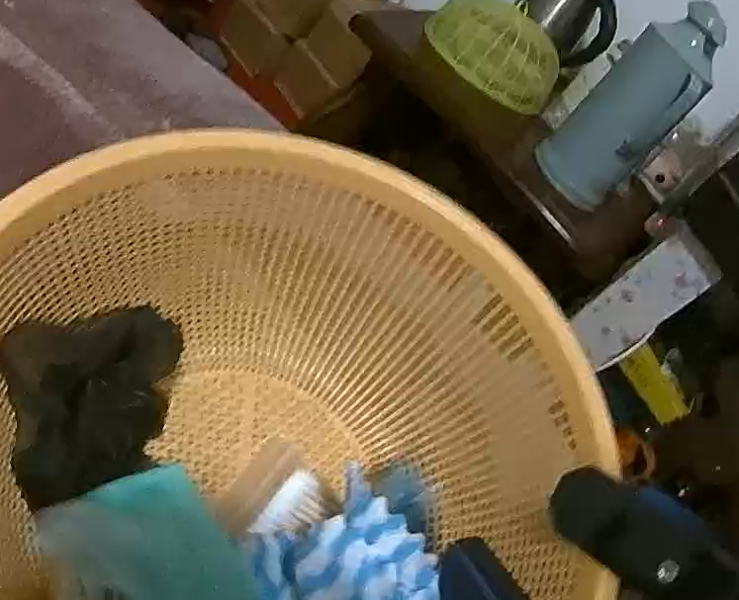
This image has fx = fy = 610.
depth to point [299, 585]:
20 centimeters
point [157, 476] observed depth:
20 centimeters
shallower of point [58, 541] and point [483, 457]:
Point [58, 541]
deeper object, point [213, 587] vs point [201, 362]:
Point [201, 362]
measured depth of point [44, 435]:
20 centimeters
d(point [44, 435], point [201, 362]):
10 centimeters
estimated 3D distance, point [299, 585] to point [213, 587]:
3 centimeters
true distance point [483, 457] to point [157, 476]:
15 centimeters
